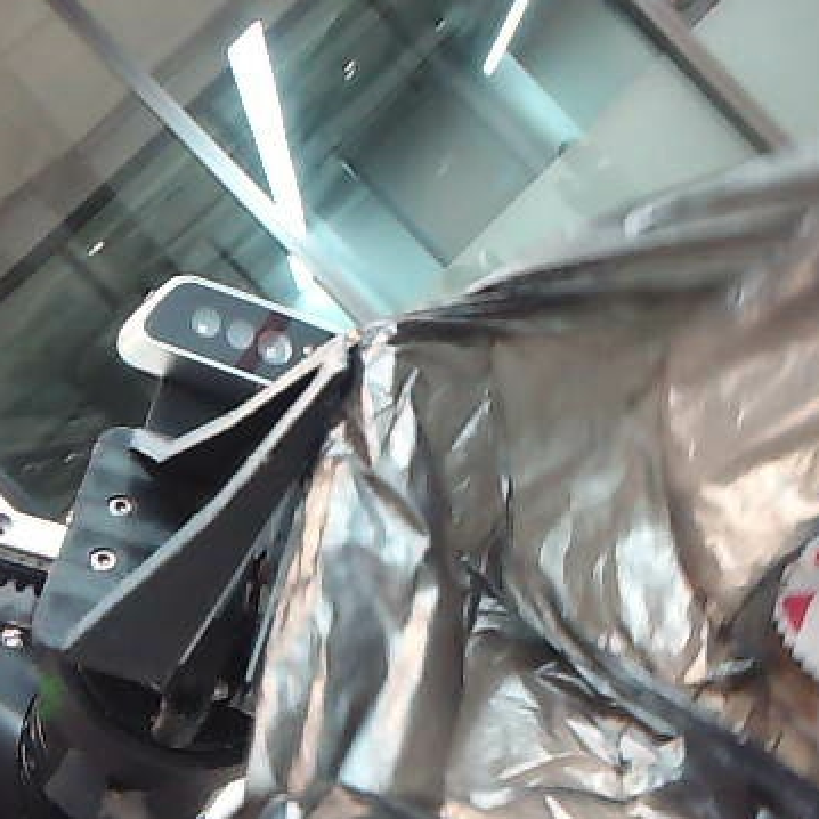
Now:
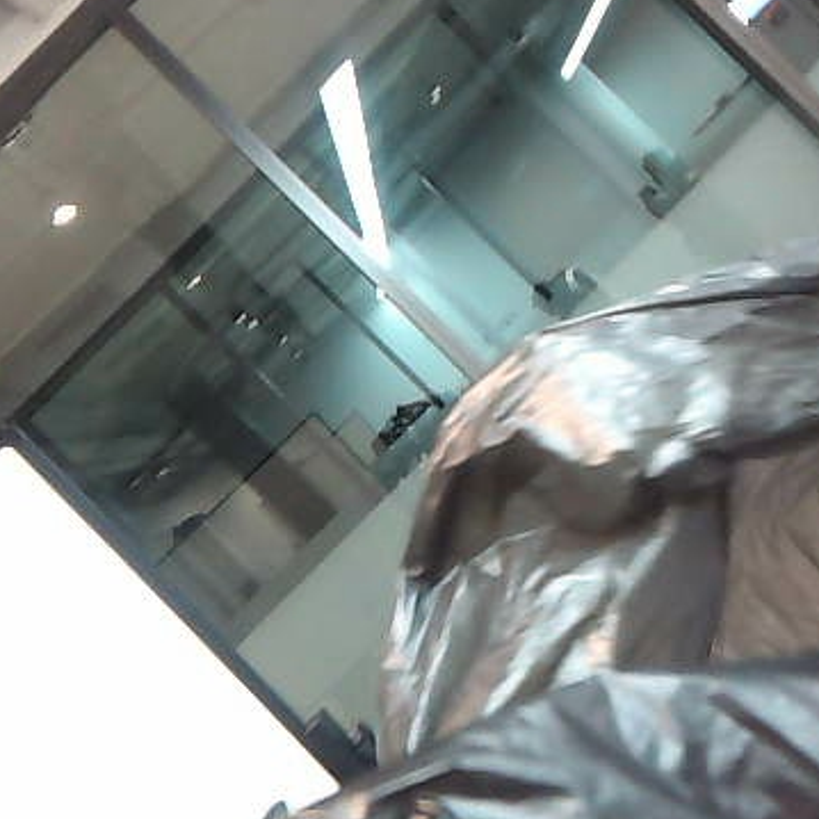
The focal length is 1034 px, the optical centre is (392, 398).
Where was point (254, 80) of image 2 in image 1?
[147, 21]
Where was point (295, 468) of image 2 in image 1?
hidden
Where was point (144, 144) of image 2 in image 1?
[29, 80]
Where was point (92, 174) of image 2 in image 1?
out of view
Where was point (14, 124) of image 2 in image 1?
out of view
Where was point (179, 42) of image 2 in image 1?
out of view
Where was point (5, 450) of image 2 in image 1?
out of view
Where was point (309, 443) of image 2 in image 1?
hidden
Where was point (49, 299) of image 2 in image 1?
out of view
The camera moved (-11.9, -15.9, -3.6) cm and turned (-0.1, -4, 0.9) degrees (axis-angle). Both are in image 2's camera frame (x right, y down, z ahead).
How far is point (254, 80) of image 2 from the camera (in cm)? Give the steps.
In image 1: (147, 21)
Lens distortion: small
Corrected for the turn = (147, 21) rotated by (0.1, 4, -0.9) degrees = (216, 28)
Disparity in y = 28 - 80 = -52 px
Pixels from centre = 28 - 398 = -370 px
Depth = (focal length * move down - pixels from centre * move ahead) / disparity = (1034 * (-15.9) - (-370) * (-3.6)) / (-52) = (-16440.6 - 1332) / (-52) = -17772.6 / (-52) = 341.8 cm
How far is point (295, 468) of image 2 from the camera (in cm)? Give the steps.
In image 1: hidden, so can't triangulate
Estimated depth ~ 341.9 cm
